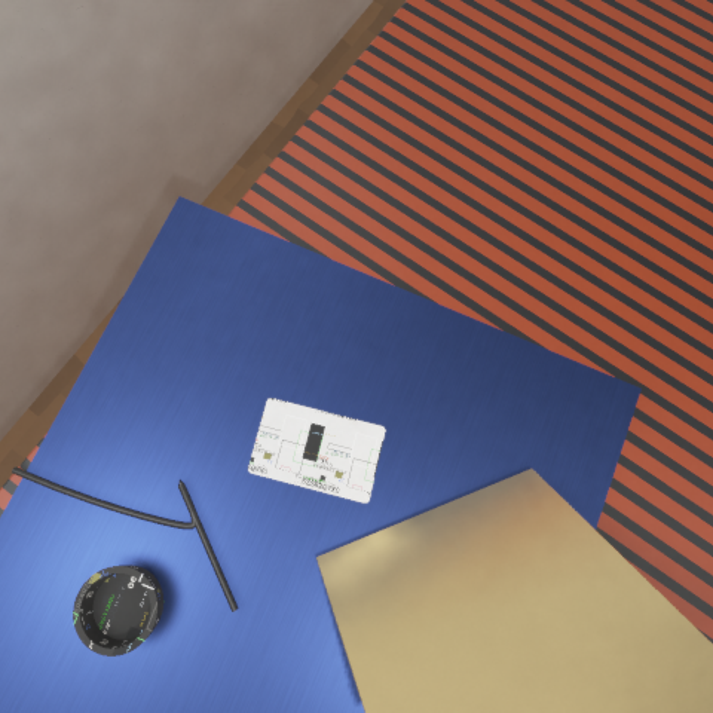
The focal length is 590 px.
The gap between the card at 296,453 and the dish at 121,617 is 9.0 cm.
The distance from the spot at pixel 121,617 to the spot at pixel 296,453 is 15.3 cm.
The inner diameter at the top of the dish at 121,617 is 4.4 cm.
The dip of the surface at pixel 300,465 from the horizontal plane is 0 degrees.
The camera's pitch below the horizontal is 76 degrees.
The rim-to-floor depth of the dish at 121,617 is 1.8 cm.
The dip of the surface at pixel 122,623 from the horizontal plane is 0 degrees.
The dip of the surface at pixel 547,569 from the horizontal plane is 53 degrees.
